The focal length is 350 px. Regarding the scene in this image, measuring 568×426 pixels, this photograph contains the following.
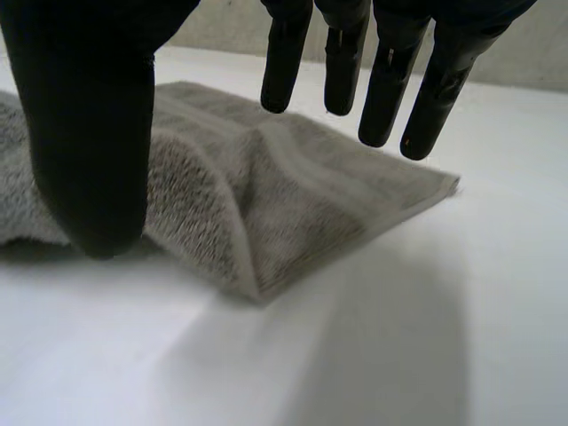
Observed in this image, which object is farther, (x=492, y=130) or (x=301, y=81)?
(x=301, y=81)

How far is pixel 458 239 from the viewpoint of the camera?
0.222m

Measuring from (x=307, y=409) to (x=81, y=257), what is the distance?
0.149 meters

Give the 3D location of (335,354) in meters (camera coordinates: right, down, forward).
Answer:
(0.024, 0.063, 0.151)

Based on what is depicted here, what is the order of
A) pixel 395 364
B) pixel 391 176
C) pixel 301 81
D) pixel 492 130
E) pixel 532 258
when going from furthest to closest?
pixel 301 81, pixel 492 130, pixel 391 176, pixel 532 258, pixel 395 364

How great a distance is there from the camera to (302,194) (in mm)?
253

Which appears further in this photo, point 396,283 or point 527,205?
point 527,205

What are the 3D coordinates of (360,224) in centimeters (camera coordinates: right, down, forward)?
(5.3, 0.9, 23.1)

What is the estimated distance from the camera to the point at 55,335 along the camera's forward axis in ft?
0.520

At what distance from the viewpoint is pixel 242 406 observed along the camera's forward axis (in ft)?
0.436

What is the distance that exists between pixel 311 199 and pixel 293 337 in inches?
4.48

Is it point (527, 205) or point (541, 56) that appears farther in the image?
point (541, 56)

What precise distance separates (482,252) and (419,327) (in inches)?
3.20

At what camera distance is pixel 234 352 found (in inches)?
5.97

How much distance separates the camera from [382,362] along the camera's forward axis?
0.488 feet

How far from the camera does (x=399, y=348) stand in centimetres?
15.5

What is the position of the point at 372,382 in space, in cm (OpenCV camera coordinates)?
(3.7, 7.0, 14.1)

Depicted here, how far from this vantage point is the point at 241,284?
6.99 inches

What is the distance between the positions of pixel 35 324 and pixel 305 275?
13.3 cm

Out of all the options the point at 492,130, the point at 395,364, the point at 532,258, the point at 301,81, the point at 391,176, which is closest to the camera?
the point at 395,364

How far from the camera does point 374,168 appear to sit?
301 millimetres

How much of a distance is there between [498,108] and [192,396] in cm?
53.6

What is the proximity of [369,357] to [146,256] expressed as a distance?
0.129 meters
